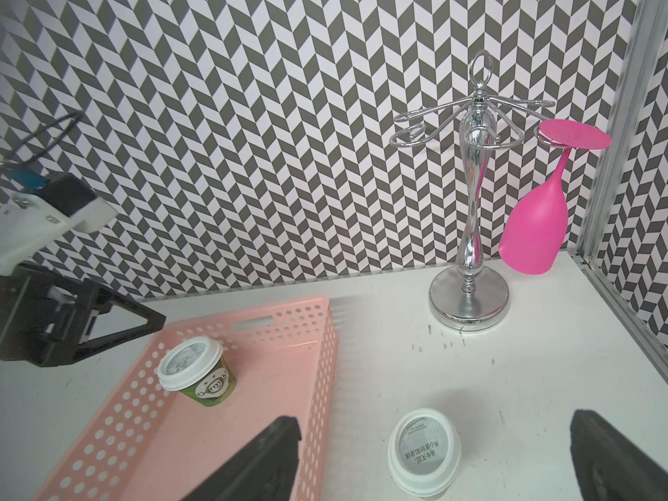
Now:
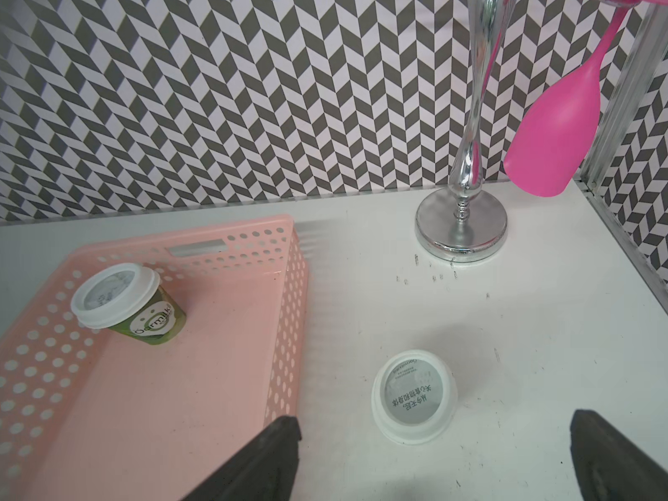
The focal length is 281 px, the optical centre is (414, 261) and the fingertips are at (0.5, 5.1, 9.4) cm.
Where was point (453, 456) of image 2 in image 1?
out of view
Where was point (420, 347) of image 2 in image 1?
[429, 406]
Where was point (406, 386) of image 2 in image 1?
[417, 441]
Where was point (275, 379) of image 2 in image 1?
[309, 435]
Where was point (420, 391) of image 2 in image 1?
[429, 446]
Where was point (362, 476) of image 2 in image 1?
out of view
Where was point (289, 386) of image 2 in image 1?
[318, 443]
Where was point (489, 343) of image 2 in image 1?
[494, 405]
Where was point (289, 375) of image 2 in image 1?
[319, 433]
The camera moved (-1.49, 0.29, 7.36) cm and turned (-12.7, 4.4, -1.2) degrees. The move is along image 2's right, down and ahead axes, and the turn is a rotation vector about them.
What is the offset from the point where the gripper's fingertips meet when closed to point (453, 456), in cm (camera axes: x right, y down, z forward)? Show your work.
In image 1: out of view, so can't triangulate
Estimated depth ~ 26.8 cm
Right of the camera ~ 3.7 cm
Down from the camera ~ 17.2 cm
From the fingertips = (right, down, depth) - fingertips = (3.7, 17.2, 26.8) - (0.5, 5.1, 9.4) = (3.2, 12.1, 17.4) cm
Between the fingers? no
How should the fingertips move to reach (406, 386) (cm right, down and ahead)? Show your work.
In image 1: (417, 441)
Lens distortion: small, but non-square pixels can throw off triangulation
Estimated depth ~ 24.9 cm
Right of the camera ~ -0.7 cm
Down from the camera ~ 10.3 cm
From the fingertips = (right, down, depth) - fingertips = (-0.7, 10.3, 24.9) - (0.5, 5.1, 9.4) = (-1.2, 5.2, 15.5) cm
Between the fingers? no
